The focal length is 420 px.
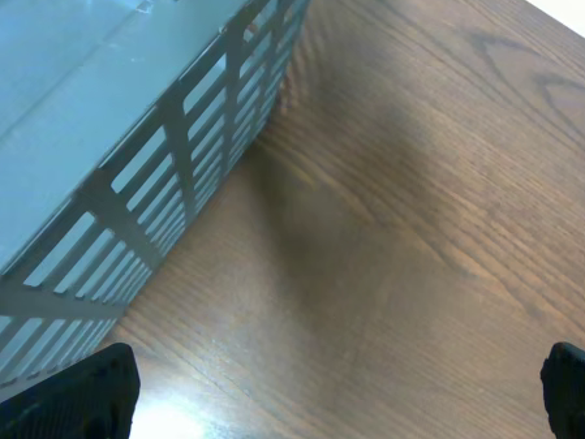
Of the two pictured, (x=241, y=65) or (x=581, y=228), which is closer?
(x=241, y=65)

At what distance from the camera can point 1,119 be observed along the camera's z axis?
1.147 ft

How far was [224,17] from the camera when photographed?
0.14 metres

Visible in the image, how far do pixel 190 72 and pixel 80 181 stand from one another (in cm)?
4.9

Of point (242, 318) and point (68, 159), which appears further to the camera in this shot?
point (242, 318)

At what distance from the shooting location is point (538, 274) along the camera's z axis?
38.2 cm

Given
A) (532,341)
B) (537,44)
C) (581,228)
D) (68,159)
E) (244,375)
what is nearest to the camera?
(68,159)

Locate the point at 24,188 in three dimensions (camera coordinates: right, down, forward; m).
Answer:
(-0.067, -0.008, 0.113)

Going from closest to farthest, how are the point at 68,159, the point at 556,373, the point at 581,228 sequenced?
the point at 556,373 → the point at 68,159 → the point at 581,228

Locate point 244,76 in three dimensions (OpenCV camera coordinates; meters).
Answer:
(-0.022, -0.067, 0.199)

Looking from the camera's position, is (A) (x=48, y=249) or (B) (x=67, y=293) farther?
(B) (x=67, y=293)

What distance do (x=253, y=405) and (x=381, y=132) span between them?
0.27 metres

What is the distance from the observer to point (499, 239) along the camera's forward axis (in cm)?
38.8

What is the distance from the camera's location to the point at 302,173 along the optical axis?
0.39 m

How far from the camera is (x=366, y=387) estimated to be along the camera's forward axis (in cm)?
33.9

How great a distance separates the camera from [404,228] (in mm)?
381

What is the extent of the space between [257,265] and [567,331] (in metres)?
0.29

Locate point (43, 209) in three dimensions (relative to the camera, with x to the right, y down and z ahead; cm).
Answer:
(-6.4, -0.3, 11.6)

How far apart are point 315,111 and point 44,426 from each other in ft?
1.20

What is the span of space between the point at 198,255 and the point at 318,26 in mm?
263

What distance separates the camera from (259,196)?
375 millimetres

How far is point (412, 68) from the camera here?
1.420 ft

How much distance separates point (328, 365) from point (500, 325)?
0.16 m
